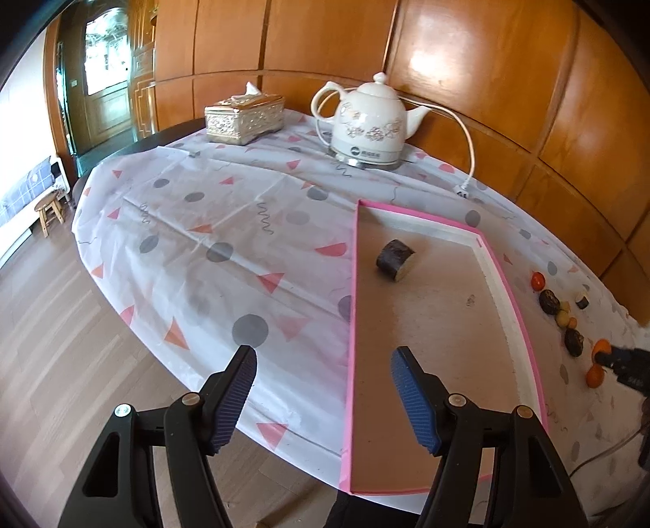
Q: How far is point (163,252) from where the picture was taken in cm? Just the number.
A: 24.1
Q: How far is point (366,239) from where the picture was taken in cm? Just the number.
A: 29.0
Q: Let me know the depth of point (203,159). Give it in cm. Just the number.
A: 40.5
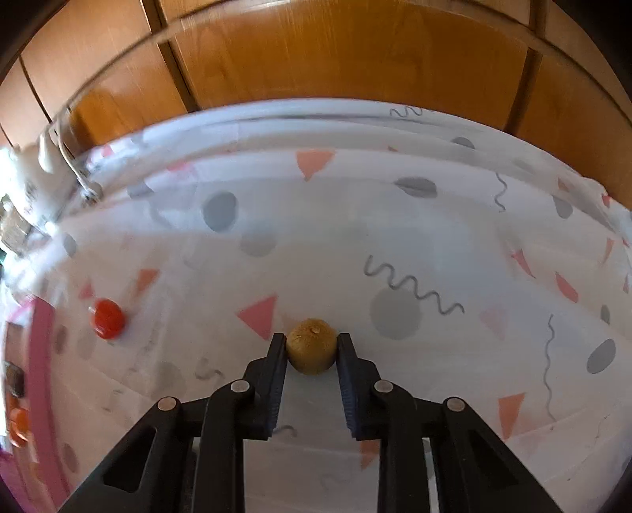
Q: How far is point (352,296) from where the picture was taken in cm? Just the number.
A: 13.6
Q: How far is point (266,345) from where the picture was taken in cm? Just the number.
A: 12.9
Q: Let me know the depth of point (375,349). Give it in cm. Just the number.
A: 12.2
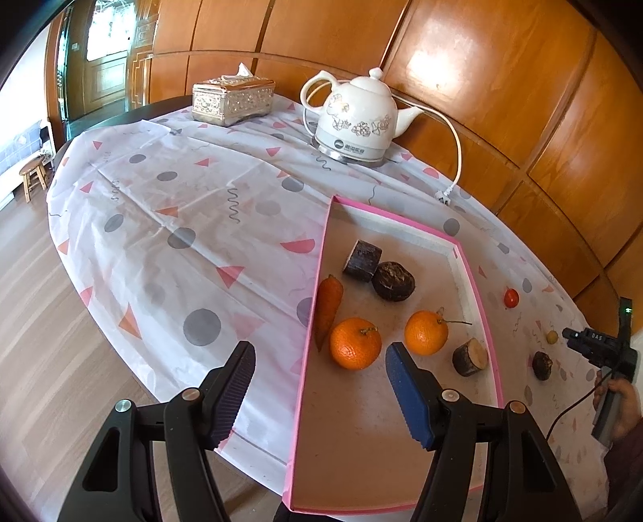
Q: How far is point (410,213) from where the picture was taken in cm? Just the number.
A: 36.3
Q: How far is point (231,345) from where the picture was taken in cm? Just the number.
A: 17.5
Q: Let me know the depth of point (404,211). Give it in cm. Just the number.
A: 36.2
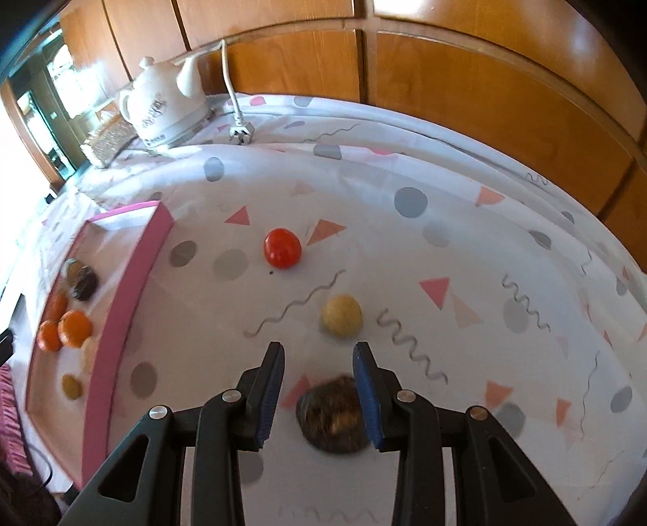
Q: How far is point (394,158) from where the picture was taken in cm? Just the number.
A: 20.4
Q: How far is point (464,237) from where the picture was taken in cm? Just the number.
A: 19.2
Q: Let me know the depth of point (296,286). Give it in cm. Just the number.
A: 18.9
